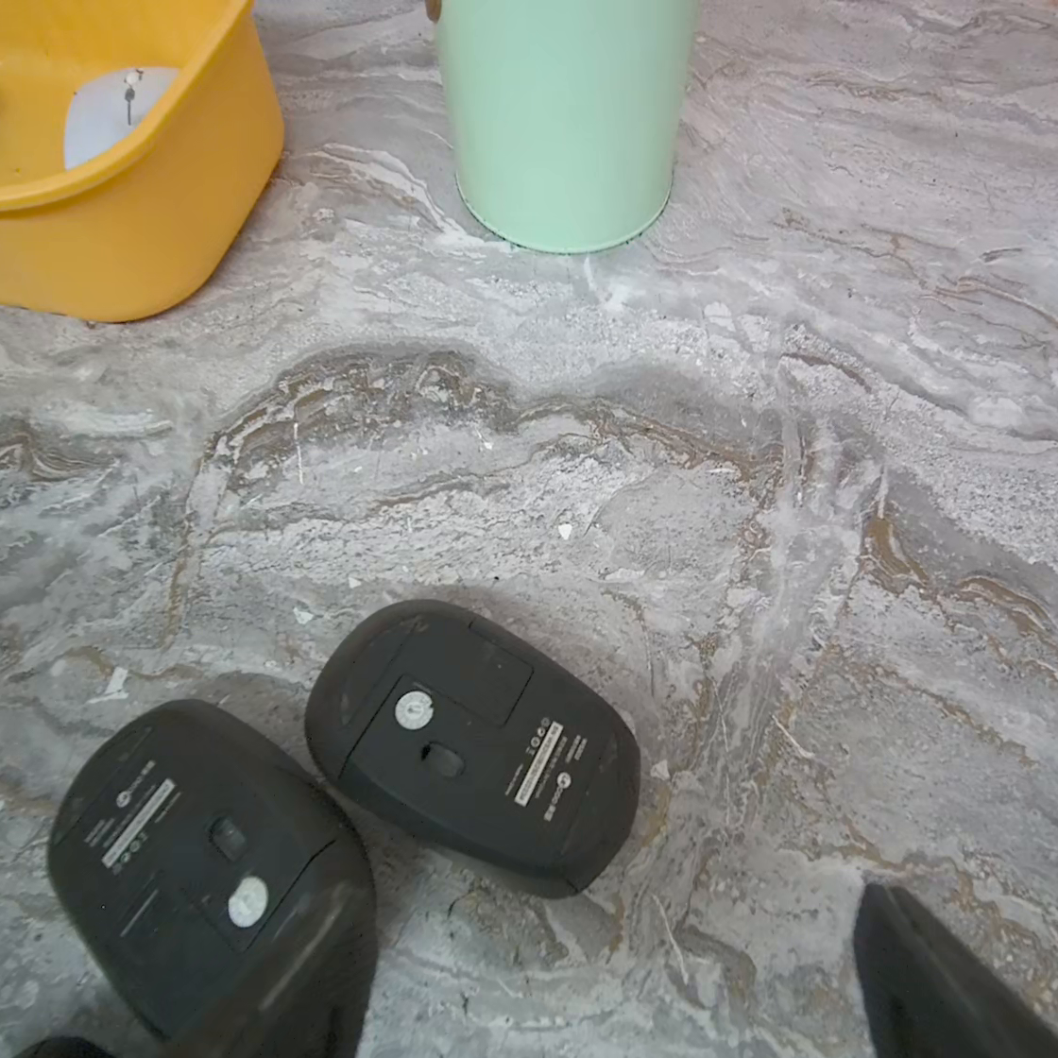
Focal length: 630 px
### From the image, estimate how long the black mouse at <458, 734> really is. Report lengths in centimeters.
around 10 centimeters

